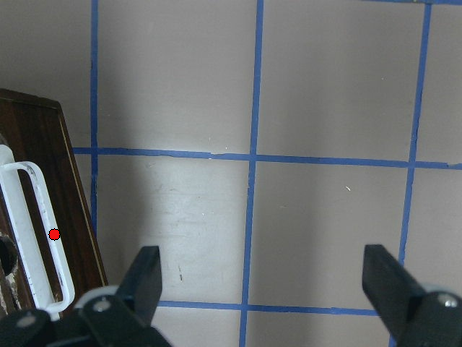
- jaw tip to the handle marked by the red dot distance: 0.278 m.
